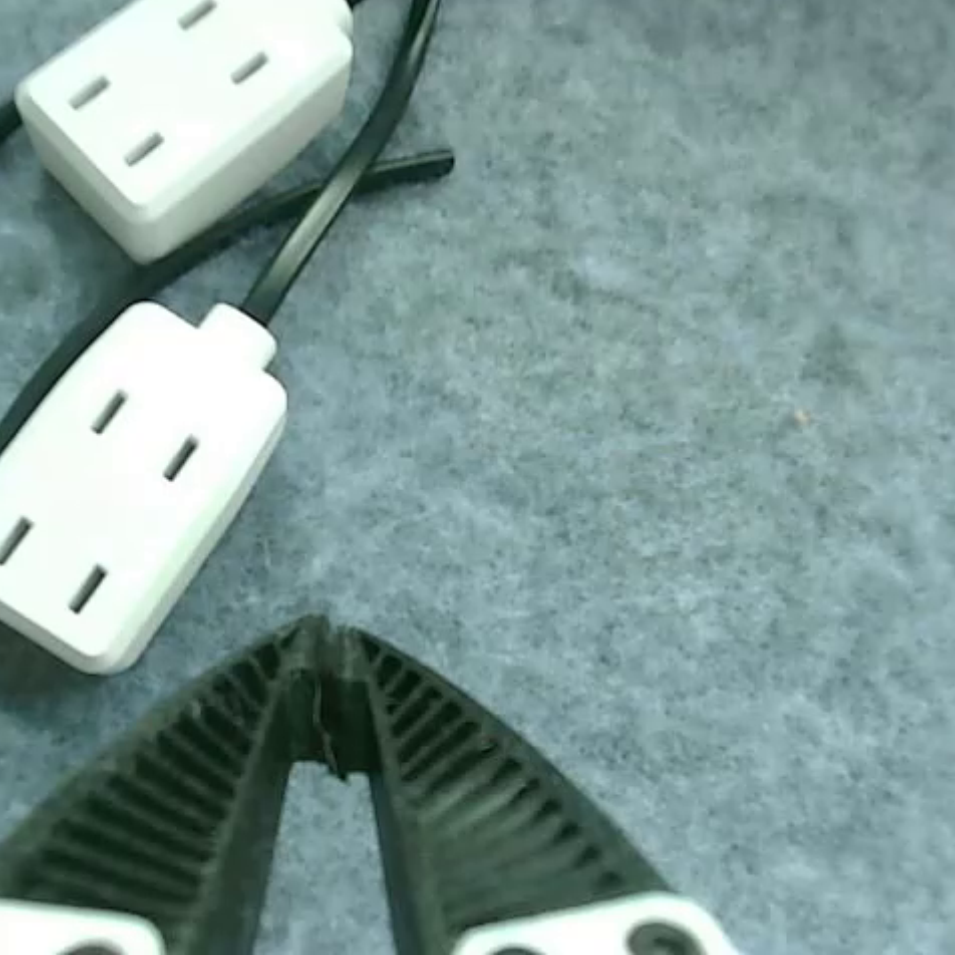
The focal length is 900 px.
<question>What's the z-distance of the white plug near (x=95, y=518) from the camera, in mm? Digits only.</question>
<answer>123</answer>
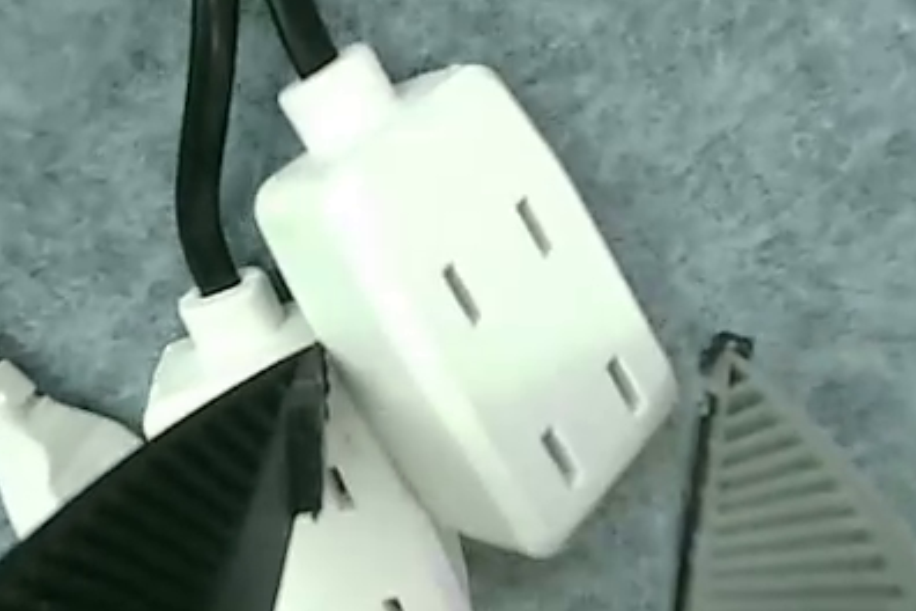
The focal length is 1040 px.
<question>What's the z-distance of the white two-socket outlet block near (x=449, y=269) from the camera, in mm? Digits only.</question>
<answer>104</answer>
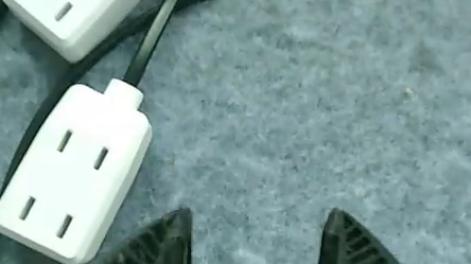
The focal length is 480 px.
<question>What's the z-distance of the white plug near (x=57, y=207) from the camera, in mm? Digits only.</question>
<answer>138</answer>
